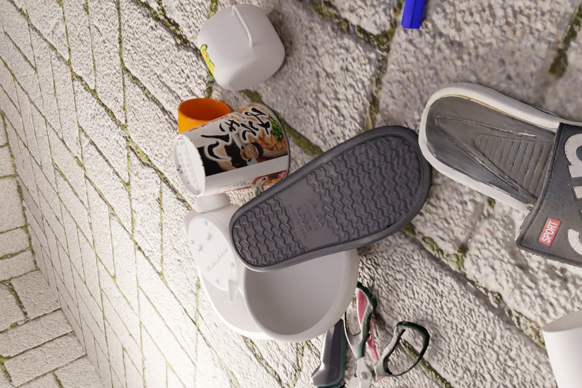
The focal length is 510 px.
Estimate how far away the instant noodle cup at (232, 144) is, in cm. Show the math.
Endpoints: (179, 177), (286, 135)
Physical span ≈ 15.8 cm
Span in the image = √((286 - 179)² + (177 - 135)²) = 115 px
Distance from the camera = focal length × physical span / span in the image = 510 × 15.8 / 115 = 70.1 cm
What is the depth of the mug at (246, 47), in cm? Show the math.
Endpoints: (220, 10), (259, 83)
Physical span ≈ 10.1 cm
Span in the image = √((259 - 220)² + (83 - 10)²) = 83 px
Distance from the camera = focal length × physical span / span in the image = 510 × 10.1 / 83 = 62.1 cm
